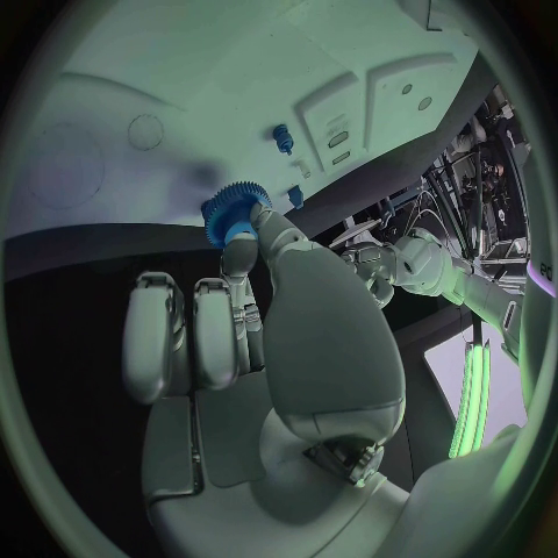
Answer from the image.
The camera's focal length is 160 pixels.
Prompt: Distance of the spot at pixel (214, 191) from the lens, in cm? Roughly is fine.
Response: 15

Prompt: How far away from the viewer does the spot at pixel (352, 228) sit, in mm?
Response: 1416

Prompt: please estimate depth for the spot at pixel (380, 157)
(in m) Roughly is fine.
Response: 0.20

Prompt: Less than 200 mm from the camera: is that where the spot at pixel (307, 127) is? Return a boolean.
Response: True

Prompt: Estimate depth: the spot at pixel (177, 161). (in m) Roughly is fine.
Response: 0.09

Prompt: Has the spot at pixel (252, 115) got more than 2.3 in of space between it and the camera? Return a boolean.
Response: True

